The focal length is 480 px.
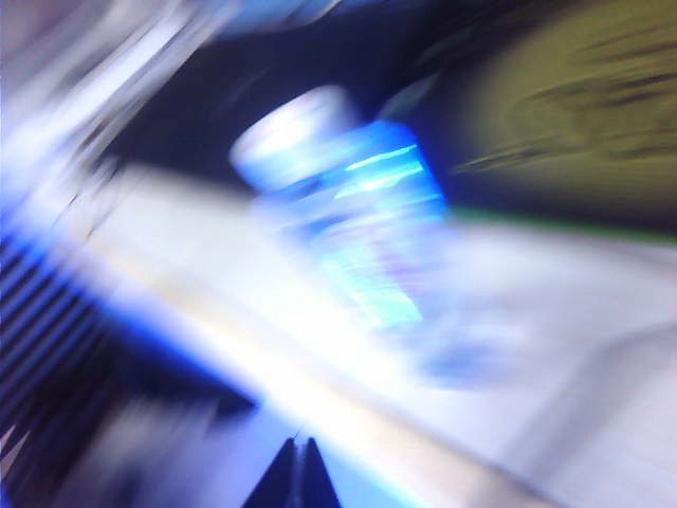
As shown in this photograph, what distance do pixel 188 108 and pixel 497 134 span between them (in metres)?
0.335

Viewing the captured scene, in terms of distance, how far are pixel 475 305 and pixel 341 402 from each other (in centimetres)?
10.4

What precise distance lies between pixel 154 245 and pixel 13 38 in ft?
1.894

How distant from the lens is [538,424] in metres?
0.242

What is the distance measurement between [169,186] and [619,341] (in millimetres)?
524

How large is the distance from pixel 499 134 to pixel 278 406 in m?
0.234

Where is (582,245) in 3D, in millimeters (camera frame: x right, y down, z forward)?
(144, -5, 294)

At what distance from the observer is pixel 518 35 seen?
354 mm

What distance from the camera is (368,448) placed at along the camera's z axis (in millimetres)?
276

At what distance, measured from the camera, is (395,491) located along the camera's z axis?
0.254m

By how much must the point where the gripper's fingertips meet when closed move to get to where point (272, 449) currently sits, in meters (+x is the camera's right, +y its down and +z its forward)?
(-0.040, 0.095, 0.229)

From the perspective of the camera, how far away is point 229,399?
36.2 cm

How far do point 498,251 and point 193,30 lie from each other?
645mm

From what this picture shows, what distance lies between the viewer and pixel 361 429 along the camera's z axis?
286 millimetres

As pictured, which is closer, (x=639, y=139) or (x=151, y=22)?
(x=639, y=139)

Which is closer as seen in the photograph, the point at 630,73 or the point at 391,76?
the point at 630,73

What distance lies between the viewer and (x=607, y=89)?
0.276 m

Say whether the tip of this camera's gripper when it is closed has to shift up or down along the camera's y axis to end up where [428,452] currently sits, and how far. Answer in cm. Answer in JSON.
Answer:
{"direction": "down", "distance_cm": 7.0}

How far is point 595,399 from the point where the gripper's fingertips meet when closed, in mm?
196

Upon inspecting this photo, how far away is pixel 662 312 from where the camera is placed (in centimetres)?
24.8

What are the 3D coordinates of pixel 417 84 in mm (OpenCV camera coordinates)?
(54, -126, 360)

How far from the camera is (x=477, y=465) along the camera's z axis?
0.244m

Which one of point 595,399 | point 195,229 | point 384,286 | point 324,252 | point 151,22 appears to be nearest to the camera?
point 595,399

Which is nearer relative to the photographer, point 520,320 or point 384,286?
point 520,320

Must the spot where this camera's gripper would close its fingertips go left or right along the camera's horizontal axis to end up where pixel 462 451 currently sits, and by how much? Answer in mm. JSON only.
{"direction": "right", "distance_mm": 70}

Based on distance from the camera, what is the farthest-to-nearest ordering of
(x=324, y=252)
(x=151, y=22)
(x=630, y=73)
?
(x=151, y=22), (x=324, y=252), (x=630, y=73)

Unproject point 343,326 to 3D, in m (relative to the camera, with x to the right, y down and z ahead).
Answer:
(-0.001, 0.052, 0.340)
